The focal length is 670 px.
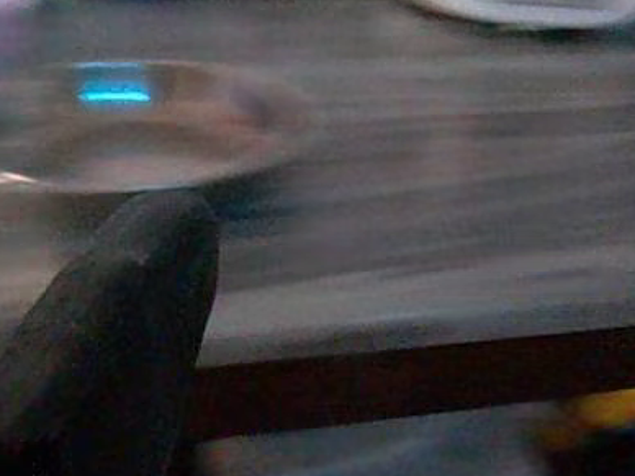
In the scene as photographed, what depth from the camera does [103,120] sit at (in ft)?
1.156

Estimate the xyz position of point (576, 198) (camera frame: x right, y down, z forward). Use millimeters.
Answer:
(132, -20, 327)

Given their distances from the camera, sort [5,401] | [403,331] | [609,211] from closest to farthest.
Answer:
[5,401] < [403,331] < [609,211]

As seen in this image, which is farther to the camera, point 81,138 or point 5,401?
point 81,138

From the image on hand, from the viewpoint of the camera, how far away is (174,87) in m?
0.370

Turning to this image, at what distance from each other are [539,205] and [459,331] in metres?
0.100

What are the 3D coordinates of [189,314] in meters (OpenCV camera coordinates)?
(-0.017, 0.010, 0.090)

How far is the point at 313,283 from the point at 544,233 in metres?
0.113

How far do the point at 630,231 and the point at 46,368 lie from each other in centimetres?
29.3

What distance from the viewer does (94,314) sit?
0.071 meters

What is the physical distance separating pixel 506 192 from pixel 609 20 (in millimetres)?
372

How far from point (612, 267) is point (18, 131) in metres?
0.277

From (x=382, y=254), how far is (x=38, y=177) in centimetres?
15.6

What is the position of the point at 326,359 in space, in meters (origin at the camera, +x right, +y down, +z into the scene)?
(0.004, 0.045, 0.251)

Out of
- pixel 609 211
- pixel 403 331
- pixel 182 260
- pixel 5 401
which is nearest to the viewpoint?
pixel 5 401

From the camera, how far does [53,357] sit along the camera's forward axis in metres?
0.066

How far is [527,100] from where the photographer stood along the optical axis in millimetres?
453

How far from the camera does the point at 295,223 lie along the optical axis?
0.971 ft

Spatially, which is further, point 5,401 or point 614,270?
point 614,270

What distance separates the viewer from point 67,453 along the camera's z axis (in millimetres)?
63

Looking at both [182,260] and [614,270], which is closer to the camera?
[182,260]

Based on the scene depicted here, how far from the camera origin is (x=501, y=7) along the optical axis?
1.928 ft

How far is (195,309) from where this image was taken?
3.65 inches
